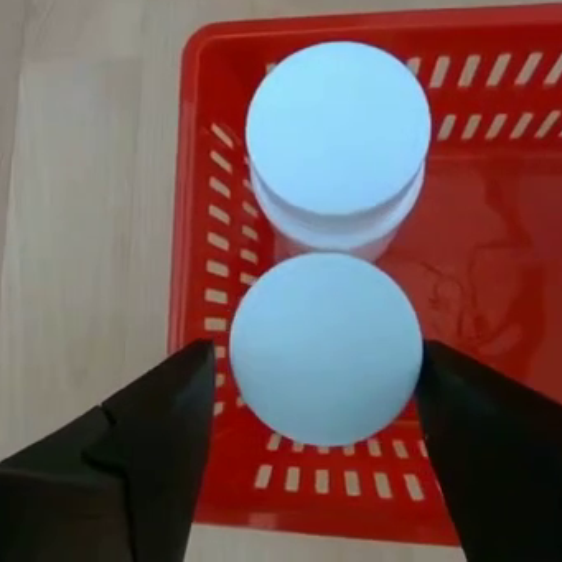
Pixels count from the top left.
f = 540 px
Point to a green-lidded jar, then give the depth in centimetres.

green-lidded jar not visible

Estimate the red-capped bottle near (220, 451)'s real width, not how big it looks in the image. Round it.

not visible

